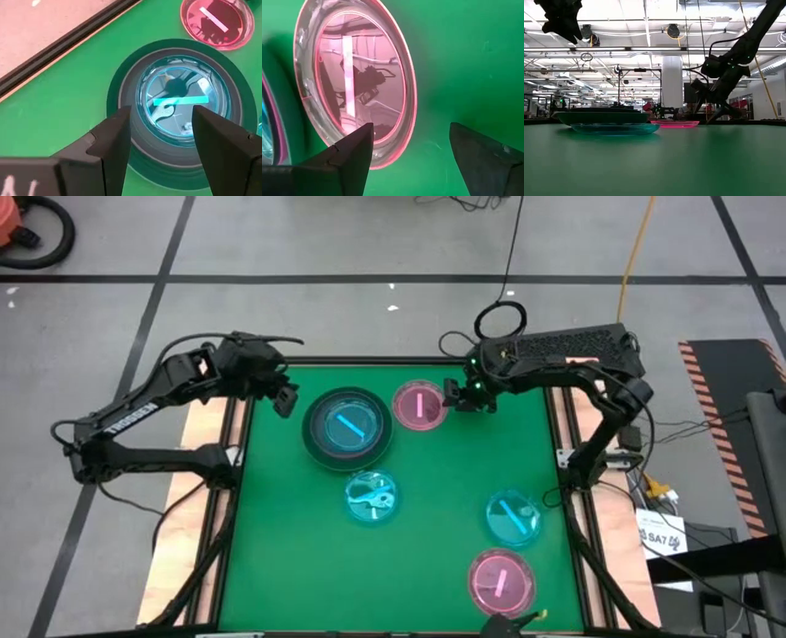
The side-to-side move that centers the gripper on the small cyan plate at (183, 99) is 5.6 centimeters right.
Ignoring sideways offset, the small cyan plate at (183, 99) is ahead of the fingertips along the tool axis by 21.8 centimeters.
